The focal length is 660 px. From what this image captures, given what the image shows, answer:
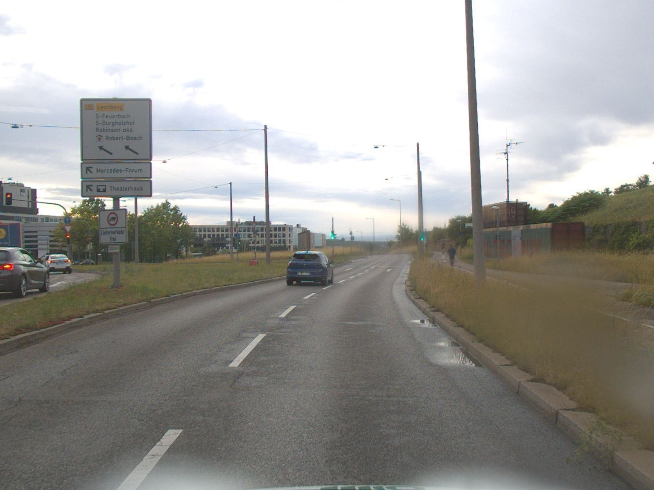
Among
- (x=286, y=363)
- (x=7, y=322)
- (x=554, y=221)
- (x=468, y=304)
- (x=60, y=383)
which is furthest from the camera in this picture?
(x=554, y=221)

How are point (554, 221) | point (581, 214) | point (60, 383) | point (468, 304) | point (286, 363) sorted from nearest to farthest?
point (60, 383) → point (286, 363) → point (468, 304) → point (554, 221) → point (581, 214)

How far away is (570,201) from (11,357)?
5940 cm

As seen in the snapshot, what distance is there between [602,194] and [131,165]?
51288 mm

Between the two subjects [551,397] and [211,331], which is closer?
[551,397]

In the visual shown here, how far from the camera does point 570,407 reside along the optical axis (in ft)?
18.7

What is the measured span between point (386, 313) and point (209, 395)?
331 inches

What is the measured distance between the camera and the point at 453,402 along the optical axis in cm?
640

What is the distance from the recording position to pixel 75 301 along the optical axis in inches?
572

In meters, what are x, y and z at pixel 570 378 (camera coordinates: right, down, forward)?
(2.43, 1.27, 6.56)

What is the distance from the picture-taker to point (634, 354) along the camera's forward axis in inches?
259

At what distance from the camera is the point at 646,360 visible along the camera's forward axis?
6.07 meters

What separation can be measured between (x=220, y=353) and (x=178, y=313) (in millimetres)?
5359

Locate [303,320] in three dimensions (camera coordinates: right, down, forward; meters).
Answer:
(-0.47, 1.42, 12.92)

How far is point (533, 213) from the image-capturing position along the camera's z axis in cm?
6192

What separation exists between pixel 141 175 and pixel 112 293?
14.0 feet

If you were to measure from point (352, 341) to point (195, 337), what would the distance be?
8.23ft

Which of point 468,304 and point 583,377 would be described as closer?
point 583,377

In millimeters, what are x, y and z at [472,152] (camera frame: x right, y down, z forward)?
(5036, -3055, 22775)

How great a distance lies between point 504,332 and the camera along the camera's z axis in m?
9.02

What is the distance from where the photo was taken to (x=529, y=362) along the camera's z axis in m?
7.62

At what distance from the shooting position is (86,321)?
12.5 m

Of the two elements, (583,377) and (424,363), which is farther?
(424,363)
